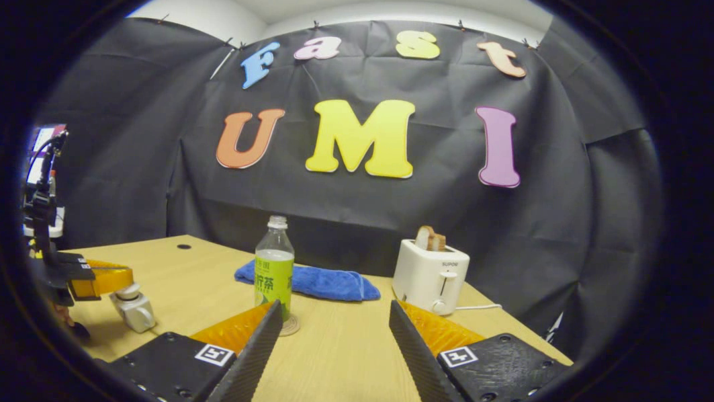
Input: Looking at this photo, what's the depth of the surface at (229, 124)? Round it.
Output: The surface at (229, 124) sits about 85 centimeters away.
Input: Need to know the nearer one: the surface at (208, 76) or the surface at (387, 288).
Output: It looks like the surface at (387, 288) is nearer.
Input: Give me the depth of the surface at (383, 94). Round it.
Output: Approximately 71 centimeters.
Input: I want to know how far the surface at (516, 194) is from the camera. Round it.
Output: About 54 centimeters.
Input: Does the camera see the surface at (405, 279) at a greater distance than the surface at (388, 184)?
Output: no
Input: The surface at (405, 279) is how far from the surface at (229, 124)? Round it.
Output: It comes to 105 centimeters.
